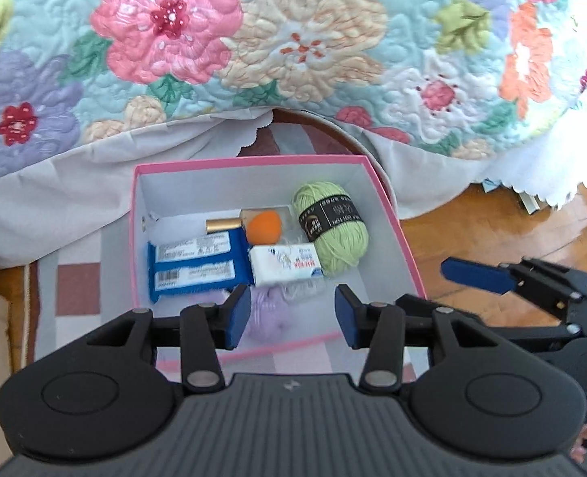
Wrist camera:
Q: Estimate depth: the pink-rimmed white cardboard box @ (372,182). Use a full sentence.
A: The camera sees the pink-rimmed white cardboard box @ (372,182) at a depth of 14.8 in.
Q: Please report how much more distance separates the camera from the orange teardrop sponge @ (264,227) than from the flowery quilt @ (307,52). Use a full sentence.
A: How much farther the orange teardrop sponge @ (264,227) is than the flowery quilt @ (307,52) from the camera: 4.2 in.
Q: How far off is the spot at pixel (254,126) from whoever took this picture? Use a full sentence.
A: In camera coordinates, the spot at pixel (254,126) has a depth of 15.1 in.
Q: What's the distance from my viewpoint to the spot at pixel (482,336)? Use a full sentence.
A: Seen from the camera, the spot at pixel (482,336) lies at a depth of 3.0 in.
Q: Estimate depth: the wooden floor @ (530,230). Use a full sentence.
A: In this image, the depth of the wooden floor @ (530,230) is roughly 25.9 in.
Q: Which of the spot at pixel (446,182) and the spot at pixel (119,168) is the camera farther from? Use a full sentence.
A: Comparing how far the spot at pixel (446,182) and the spot at pixel (119,168) are from the camera, the farther is the spot at pixel (446,182).
